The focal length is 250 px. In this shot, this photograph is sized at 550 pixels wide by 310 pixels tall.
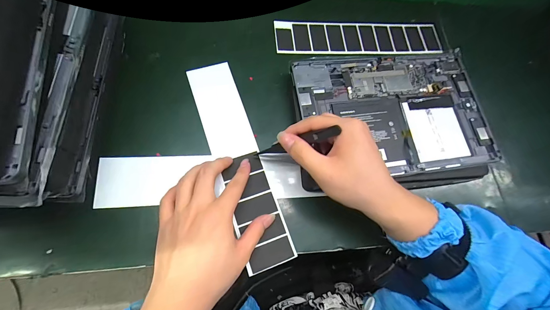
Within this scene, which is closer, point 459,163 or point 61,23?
point 61,23

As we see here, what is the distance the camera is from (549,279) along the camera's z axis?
0.807 feet

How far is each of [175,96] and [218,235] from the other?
0.646 ft

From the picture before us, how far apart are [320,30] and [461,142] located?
0.253 metres

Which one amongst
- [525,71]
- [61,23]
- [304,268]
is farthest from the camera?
[525,71]

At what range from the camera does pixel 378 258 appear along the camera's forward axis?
0.281 metres

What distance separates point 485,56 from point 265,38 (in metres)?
0.612

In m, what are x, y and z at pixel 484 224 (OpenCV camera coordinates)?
(0.218, 0.072, 0.261)

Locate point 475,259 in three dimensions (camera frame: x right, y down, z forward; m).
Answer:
(0.189, 0.099, 0.238)

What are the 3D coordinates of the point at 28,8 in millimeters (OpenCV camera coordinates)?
(-176, -105, 180)

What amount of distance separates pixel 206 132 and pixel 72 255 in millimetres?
189

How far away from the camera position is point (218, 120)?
0.324 meters

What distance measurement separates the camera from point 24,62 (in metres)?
0.174

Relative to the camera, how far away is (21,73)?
6.78 inches

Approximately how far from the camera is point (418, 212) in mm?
244

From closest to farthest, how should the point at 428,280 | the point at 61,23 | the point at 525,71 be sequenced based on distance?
the point at 61,23 < the point at 428,280 < the point at 525,71

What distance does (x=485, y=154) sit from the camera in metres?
0.326

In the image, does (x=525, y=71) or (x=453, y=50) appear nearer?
(x=453, y=50)

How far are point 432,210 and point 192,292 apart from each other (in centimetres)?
23.6

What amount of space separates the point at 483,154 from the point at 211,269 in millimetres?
357

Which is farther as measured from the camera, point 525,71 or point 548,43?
point 525,71

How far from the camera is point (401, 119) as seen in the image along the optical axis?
0.326m

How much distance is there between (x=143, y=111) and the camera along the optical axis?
320 millimetres
